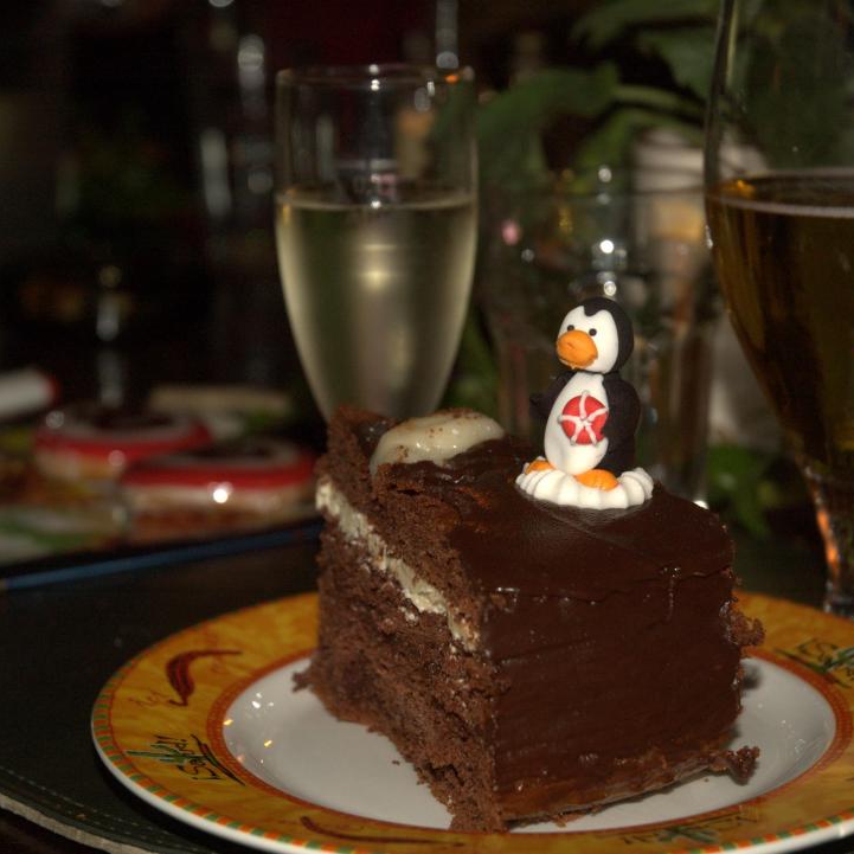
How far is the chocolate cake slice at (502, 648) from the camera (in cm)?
62.1
